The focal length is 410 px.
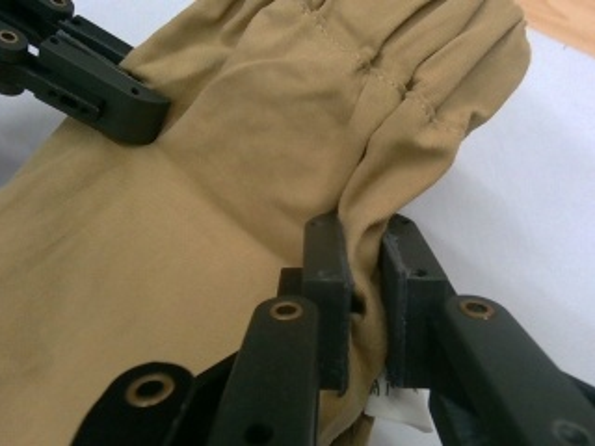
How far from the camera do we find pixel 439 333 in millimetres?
68

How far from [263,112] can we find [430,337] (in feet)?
0.211

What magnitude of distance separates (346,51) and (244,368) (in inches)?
2.86

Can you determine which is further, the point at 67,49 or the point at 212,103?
the point at 67,49

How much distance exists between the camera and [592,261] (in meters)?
0.151

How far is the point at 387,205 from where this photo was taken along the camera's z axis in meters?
0.089

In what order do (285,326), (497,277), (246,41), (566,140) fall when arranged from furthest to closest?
(566,140) → (497,277) → (246,41) → (285,326)

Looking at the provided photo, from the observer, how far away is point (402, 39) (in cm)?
8.9

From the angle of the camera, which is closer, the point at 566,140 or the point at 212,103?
the point at 212,103

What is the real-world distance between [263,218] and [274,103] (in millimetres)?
31

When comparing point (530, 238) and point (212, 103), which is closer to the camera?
point (212, 103)

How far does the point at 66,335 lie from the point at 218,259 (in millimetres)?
47

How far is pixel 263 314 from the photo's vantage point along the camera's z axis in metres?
0.068

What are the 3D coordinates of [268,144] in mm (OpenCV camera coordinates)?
(-7, -20, 102)

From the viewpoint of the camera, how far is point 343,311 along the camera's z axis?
0.241 ft

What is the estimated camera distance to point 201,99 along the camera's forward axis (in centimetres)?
11.3

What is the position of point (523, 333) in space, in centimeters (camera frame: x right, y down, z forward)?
(3.5, 1.7, 6.1)

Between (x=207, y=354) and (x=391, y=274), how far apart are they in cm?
5.1

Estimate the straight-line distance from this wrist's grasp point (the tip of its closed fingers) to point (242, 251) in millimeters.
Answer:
30

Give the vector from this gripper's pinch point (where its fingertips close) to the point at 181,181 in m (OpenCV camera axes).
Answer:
(-0.050, -0.019, 0.014)

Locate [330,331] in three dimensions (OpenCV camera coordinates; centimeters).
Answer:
(0.6, 2.0, 7.5)

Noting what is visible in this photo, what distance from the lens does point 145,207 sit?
0.412 ft

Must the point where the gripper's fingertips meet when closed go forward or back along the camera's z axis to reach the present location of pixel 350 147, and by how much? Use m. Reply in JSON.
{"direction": "back", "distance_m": 0.019}

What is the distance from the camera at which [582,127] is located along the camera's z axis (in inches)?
7.19

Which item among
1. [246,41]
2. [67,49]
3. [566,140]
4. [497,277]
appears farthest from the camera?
[566,140]

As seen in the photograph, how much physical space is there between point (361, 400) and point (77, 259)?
3.63 inches

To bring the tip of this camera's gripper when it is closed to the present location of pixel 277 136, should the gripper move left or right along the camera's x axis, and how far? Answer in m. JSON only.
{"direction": "left", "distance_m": 0.020}
